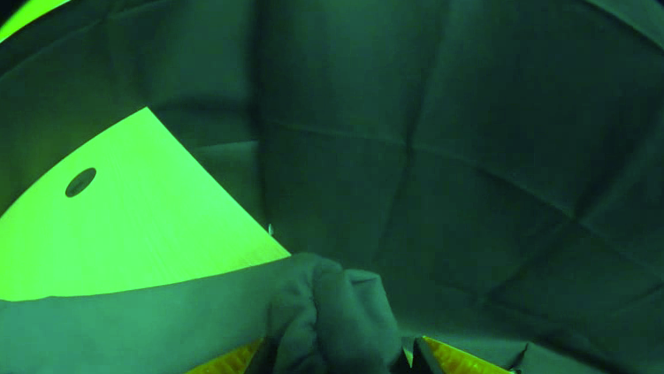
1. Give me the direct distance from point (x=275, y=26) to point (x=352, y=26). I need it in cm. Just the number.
11.3
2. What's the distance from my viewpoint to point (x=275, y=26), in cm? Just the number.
33.4
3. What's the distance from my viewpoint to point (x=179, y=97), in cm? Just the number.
38.3
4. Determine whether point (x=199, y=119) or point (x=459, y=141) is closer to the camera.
point (x=459, y=141)
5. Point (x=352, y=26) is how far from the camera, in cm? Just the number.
29.6
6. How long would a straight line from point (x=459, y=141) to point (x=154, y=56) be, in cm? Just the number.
45.8
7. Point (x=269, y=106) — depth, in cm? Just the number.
42.7
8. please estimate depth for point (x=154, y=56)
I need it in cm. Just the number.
31.3
